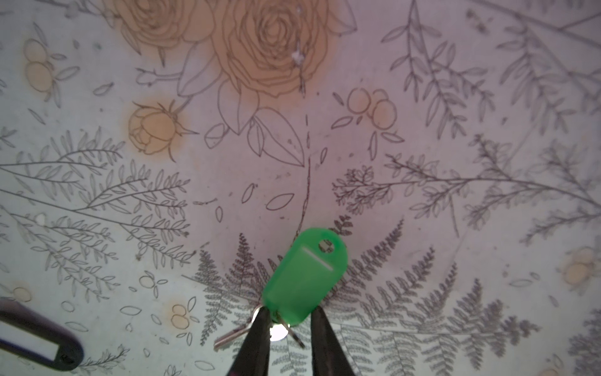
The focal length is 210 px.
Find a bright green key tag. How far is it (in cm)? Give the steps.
Location: (310, 270)
Endpoints: (282, 260), (327, 293)
Size in pixels = √((327 − 282)² + (293 − 260)²) = 56 px
Actual size ≈ 2.2 cm
Distance = focal length × actual size / size in pixels = 210 × 2.2 / 56 = 8.3 cm
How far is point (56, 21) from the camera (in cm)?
7.4
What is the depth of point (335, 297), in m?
0.10
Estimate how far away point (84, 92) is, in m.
0.08
